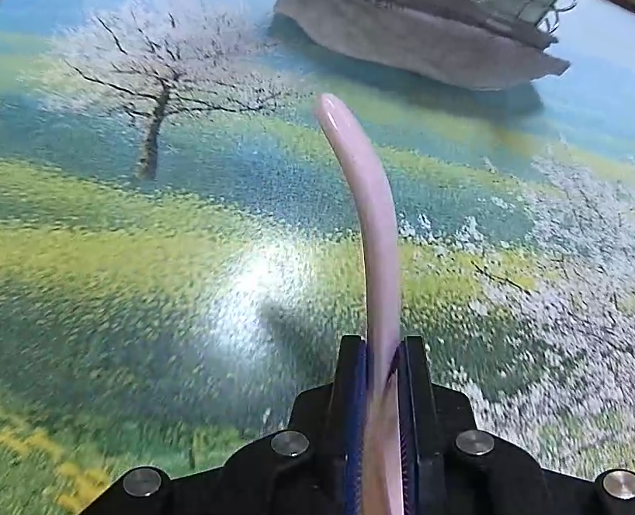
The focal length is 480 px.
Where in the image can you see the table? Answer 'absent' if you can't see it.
(77, 254)
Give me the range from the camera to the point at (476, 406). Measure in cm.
17.3 cm
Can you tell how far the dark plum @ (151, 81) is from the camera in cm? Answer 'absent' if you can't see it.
absent
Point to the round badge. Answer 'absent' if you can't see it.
absent
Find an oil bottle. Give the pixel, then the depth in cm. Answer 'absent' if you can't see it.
absent
